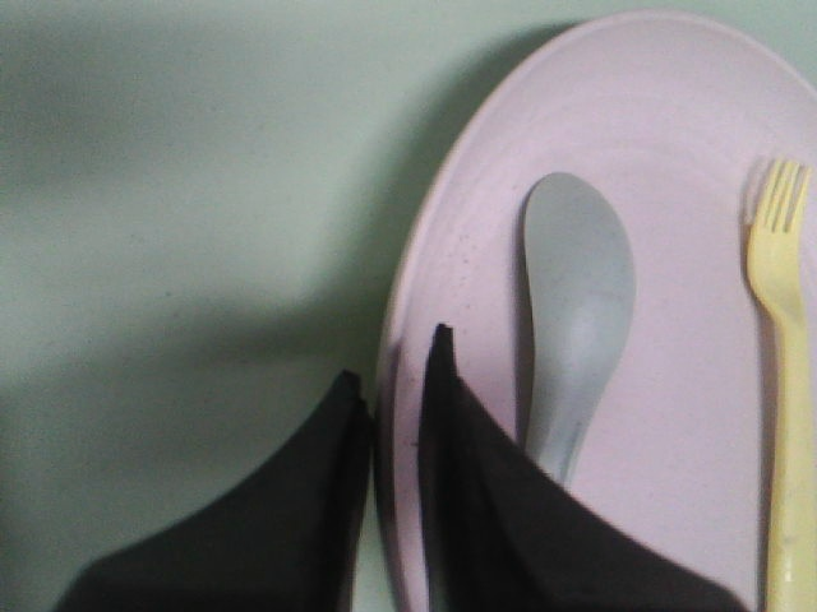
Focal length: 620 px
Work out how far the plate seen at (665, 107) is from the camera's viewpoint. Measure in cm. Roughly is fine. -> 20 cm
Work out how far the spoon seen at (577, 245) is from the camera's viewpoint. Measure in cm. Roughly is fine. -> 17 cm
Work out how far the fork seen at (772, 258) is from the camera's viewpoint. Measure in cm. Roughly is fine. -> 22 cm
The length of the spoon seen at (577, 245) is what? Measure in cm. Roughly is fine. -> 8 cm
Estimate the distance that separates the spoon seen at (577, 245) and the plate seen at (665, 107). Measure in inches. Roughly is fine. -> 2 in
